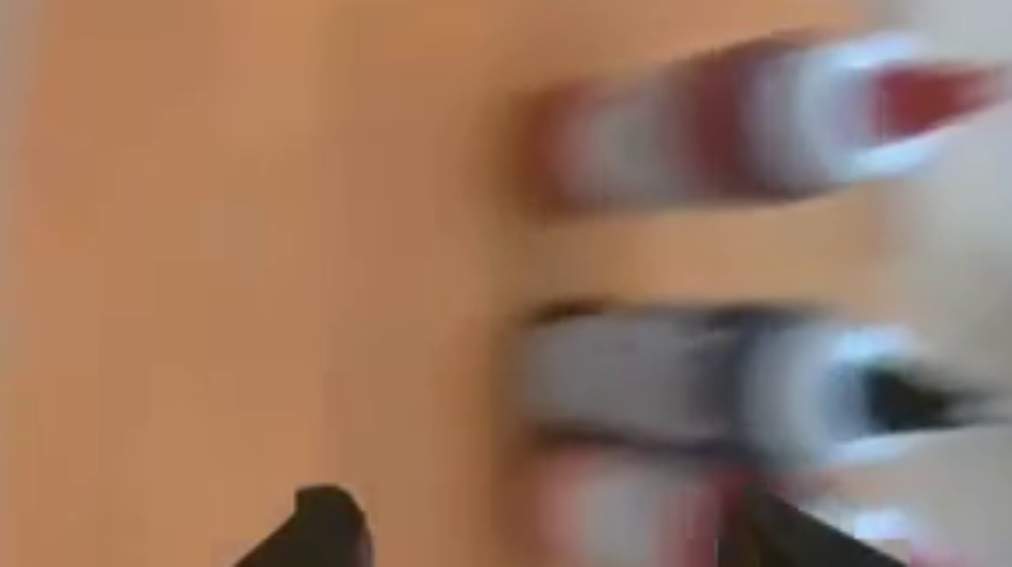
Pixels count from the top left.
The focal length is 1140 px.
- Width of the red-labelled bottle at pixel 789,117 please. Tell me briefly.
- 3.2 cm wide.
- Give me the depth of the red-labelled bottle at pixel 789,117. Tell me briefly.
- 21.4 cm or so.
